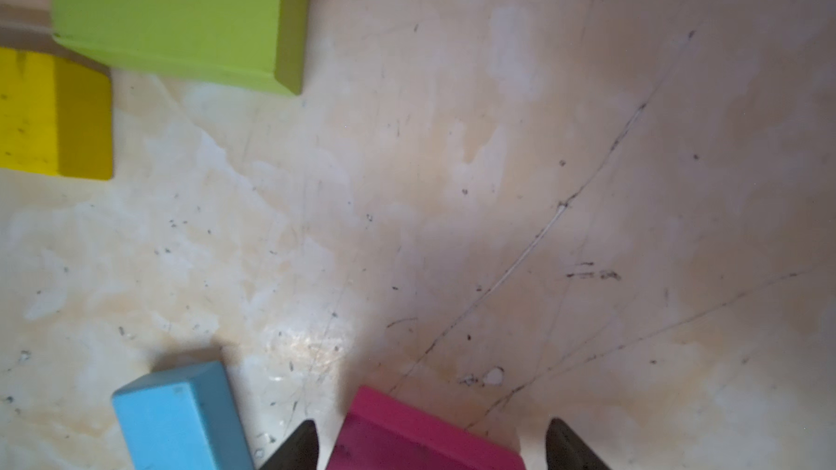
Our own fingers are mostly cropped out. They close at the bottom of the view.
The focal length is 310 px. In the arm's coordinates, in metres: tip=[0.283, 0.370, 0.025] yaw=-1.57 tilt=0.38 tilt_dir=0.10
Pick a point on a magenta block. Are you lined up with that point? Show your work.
Magenta block: pixel (428, 466)
Going straight down, the gripper lands at: (428, 443)
Error right in the image ≈ 0.000 m
Error up in the image ≈ -0.007 m
Image right, in the arm's axes = (cos(yaw), sin(yaw)) = (cos(-1.57), sin(-1.57)) = (0.001, -1.000)
Image up, in the arm's axes = (-sin(yaw), cos(yaw)) = (1.000, 0.001)
Move = error right * image right + error up * image up = 0.000 * (0.001, -1.000) + (-0.007) * (1.000, 0.001) = (-0.007, 0.000) m
Goal = tip + move = (0.283, 0.370) + (-0.007, 0.000) = (0.276, 0.370) m
Distance to move = sqrt((-0.007)^2 + 0.000^2) = 0.007 m
Lined up (within 0.02 m)? 0.007 < 0.02, so yes
